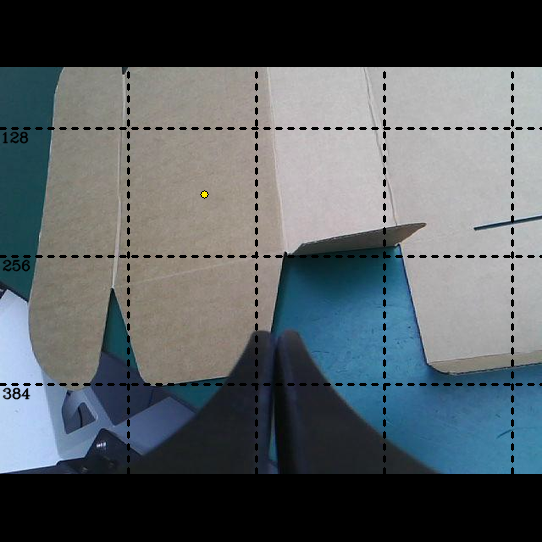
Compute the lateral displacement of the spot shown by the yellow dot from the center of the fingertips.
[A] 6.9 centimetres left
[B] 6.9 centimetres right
A

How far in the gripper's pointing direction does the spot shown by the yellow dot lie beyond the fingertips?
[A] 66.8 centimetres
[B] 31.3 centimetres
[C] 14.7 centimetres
B

